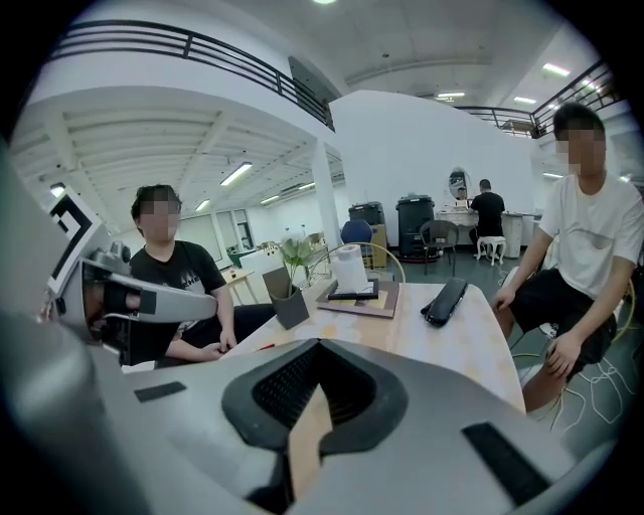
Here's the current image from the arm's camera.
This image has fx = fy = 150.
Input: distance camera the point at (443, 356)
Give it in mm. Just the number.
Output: 212
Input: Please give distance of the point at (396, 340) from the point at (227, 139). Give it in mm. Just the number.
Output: 2950
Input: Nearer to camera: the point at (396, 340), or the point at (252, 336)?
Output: point at (396, 340)
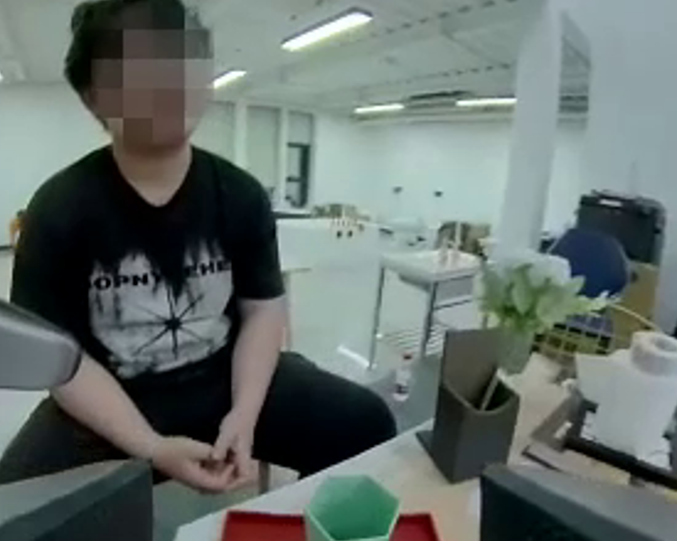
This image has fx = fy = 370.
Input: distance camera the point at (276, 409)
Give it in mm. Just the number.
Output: 640
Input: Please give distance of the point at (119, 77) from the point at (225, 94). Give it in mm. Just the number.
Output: 4708
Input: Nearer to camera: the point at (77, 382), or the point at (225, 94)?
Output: point at (77, 382)
